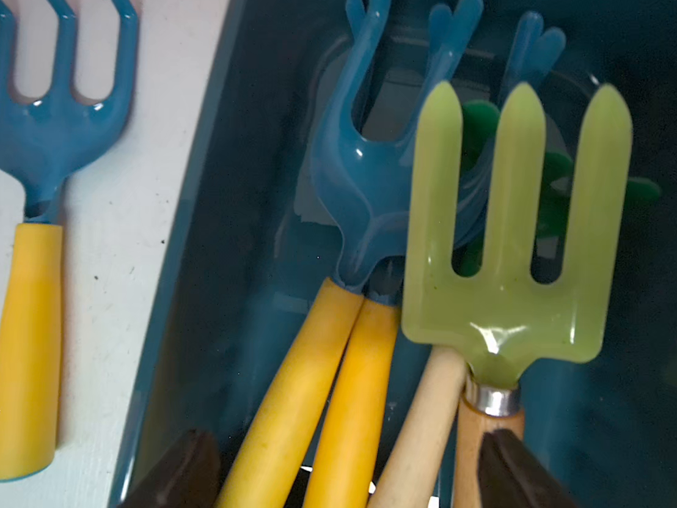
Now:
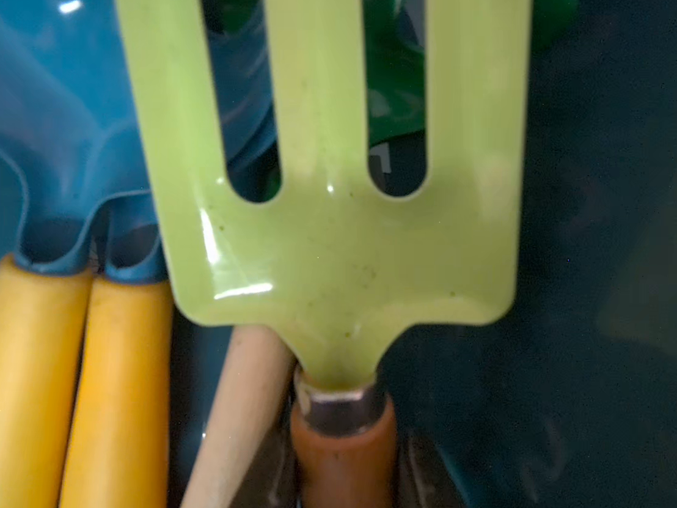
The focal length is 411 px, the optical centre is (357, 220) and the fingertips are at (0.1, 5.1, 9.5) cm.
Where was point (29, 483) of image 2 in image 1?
[314, 411]
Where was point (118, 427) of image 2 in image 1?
[364, 390]
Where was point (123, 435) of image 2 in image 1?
[365, 395]
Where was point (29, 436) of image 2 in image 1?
[320, 385]
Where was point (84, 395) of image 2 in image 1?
[348, 364]
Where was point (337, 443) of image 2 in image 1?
[491, 418]
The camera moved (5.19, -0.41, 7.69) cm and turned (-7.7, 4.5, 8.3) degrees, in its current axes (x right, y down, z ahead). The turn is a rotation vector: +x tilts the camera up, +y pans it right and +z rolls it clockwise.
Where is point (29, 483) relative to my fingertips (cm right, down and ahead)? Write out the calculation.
Same point in image 1: (314, 411)
Lens distortion: small
Corrected for the turn = (314, 411) rotated by (7.7, -4.5, -8.3) degrees = (307, 355)
Shift in x = 307 - 29 = 278 px
Pixels from centre = 307 - 357 = -50 px
Depth = (focal length · move right - pixels from centre · move ahead) / shift = (411 · 5.19 - (-50) · 7.69) / 278 = (2133.09 - (-384.5)) / 278 = 2517.59 / 278 = 9.1 cm
Right of the camera ≈ -7.3 cm
Down from the camera ≈ 5.4 cm
Offset = (right, down, depth) - fingertips = (-7.3, 5.4, 9.1) - (0.1, 5.1, 9.5) = (-7.4, 0.3, -0.4) cm
Between the fingers? no
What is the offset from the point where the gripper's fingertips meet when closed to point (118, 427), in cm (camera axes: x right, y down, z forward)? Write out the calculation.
Same point in image 1: (364, 390)
Lens distortion: small
Corrected for the turn = (364, 390) rotated by (7.7, -4.5, -8.3) degrees = (352, 328)
Shift in x = 352 - 118 = 234 px
Pixels from centre = 352 - 357 = -5 px
Depth = (focal length · move right - pixels from centre · move ahead) / shift = (411 · 5.19 - (-5) · 7.69) / 234 = (2133.09 - (-38.45)) / 234 = 2171.54 / 234 = 9.3 cm
Right of the camera ≈ -5.4 cm
Down from the camera ≈ 4.4 cm
Offset = (right, down, depth) - fingertips = (-5.4, 4.4, 9.3) - (0.1, 5.1, 9.5) = (-5.5, -0.7, -0.2) cm
Between the fingers? no
